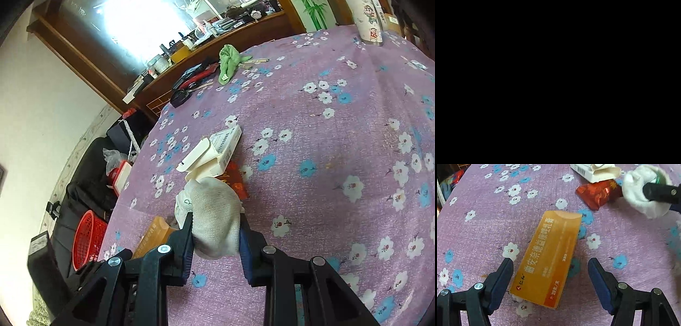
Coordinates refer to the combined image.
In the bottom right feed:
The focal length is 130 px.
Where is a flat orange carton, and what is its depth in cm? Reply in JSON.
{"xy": [549, 256], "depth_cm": 12.2}
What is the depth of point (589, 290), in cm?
12.2
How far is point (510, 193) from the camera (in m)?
0.218
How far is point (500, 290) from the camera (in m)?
0.080
